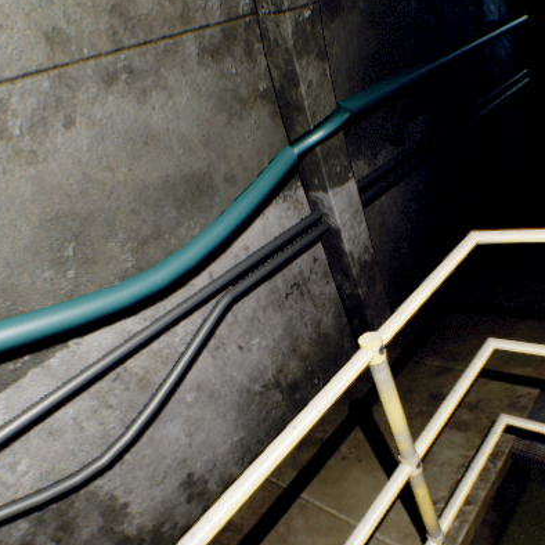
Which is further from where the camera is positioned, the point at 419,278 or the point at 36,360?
the point at 419,278

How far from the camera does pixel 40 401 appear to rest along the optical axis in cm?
192

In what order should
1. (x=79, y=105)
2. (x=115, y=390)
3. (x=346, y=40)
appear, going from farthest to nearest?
(x=346, y=40) > (x=115, y=390) > (x=79, y=105)

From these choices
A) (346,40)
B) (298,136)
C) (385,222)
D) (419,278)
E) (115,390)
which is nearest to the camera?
(115,390)

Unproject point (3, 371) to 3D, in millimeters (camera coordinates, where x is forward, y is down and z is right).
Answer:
(1903, 419, -1080)

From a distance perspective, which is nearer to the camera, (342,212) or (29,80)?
(29,80)

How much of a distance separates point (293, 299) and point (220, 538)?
150 centimetres

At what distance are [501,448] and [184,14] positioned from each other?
8.56 feet

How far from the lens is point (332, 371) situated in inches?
127

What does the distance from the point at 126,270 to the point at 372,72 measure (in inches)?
89.9

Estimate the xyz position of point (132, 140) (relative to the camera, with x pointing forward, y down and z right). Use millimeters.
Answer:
(2200, -571, -614)

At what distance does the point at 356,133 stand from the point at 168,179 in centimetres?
154

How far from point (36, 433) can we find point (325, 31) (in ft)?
9.01

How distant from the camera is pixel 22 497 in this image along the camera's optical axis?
1.89m

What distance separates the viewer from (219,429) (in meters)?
2.59

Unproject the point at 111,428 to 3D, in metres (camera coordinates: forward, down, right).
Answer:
(2.19, 0.77, -0.78)

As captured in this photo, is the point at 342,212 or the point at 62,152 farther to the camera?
the point at 342,212

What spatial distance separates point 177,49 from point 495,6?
12.1 feet

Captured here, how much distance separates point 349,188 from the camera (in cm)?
293

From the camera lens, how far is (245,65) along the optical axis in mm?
2578

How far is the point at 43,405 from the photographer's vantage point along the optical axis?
1.91m

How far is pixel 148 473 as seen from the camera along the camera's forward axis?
2310 mm

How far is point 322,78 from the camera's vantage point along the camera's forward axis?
2.68 meters
